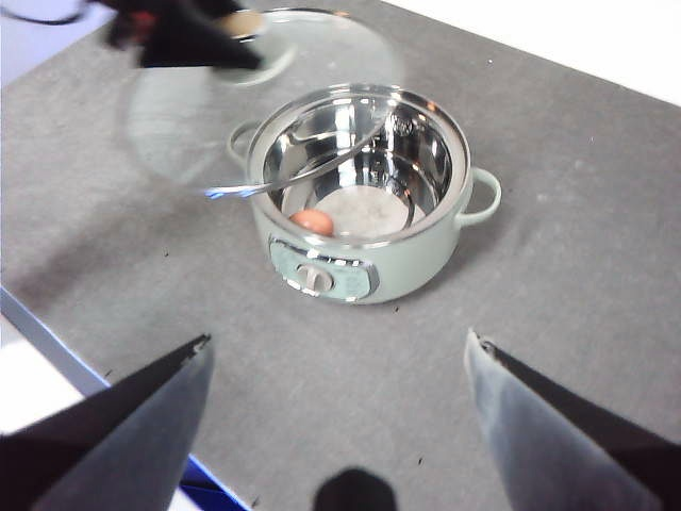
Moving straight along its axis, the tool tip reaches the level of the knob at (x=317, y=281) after 13.0 in.
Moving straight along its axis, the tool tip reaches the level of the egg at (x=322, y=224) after 15.7 in.
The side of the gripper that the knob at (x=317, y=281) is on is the left.
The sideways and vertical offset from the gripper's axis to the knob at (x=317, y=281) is 1.2 in left and 5.1 in down.
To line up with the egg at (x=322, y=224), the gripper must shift left.
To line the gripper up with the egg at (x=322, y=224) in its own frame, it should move 1.1 in left and 3.6 in down.
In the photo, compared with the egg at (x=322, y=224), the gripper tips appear lower.
